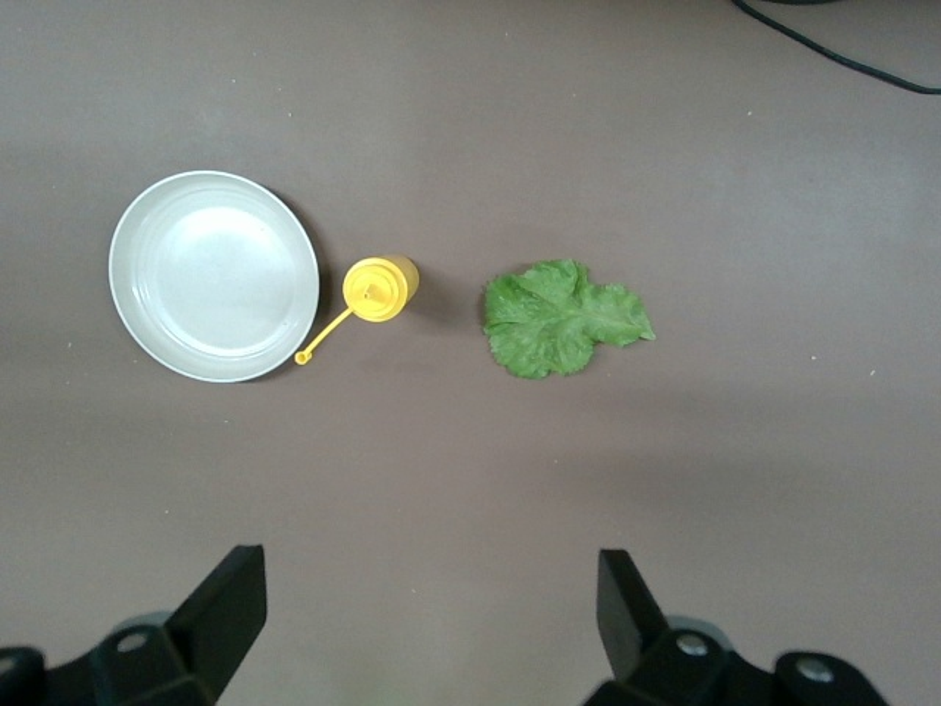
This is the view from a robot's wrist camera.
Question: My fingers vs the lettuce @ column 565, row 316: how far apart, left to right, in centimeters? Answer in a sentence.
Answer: The TCP must translate sideways to align with the lettuce @ column 565, row 316, by 10.3 centimeters right.

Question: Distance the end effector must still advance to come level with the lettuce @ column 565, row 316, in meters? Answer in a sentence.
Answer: The along-axis distance from the fingertips to the lettuce @ column 565, row 316 works out to 0.400 meters.

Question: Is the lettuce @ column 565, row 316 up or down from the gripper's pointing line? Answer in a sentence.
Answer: For pointing at the lettuce @ column 565, row 316, the required vertical shift in the gripper's own frame is up.

